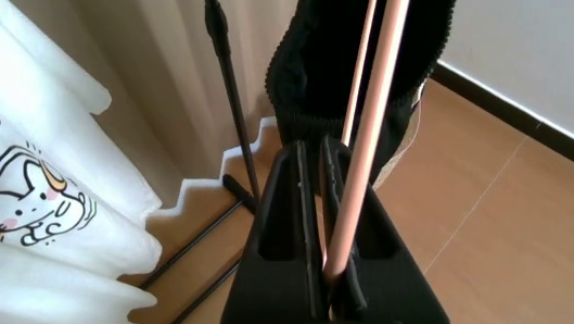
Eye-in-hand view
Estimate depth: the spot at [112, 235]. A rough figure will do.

From the lens, the spot at [112, 235] is about 68 cm away.

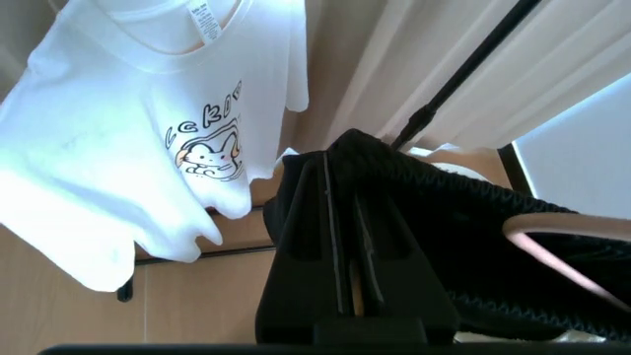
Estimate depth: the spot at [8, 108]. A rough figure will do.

From the lens, the spot at [8, 108] is about 23 cm away.

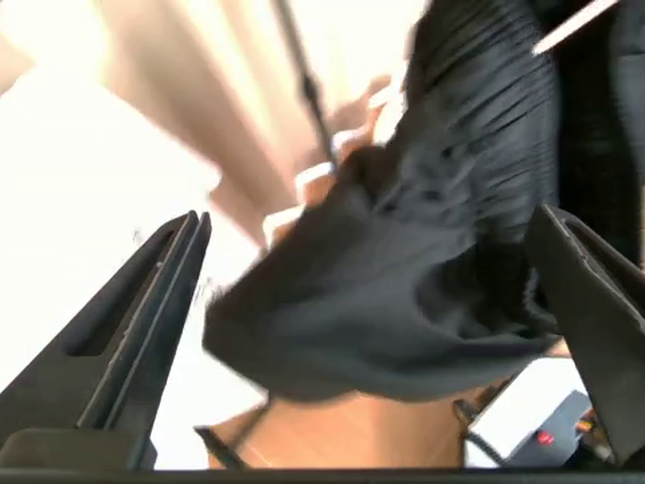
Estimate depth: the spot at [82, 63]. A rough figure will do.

From the lens, the spot at [82, 63] is about 68 cm away.

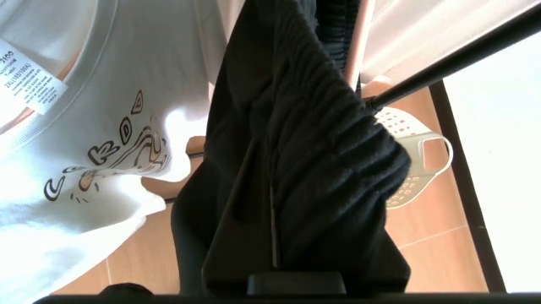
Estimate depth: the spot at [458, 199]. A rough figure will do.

From the lens, the spot at [458, 199] is about 138 cm away.

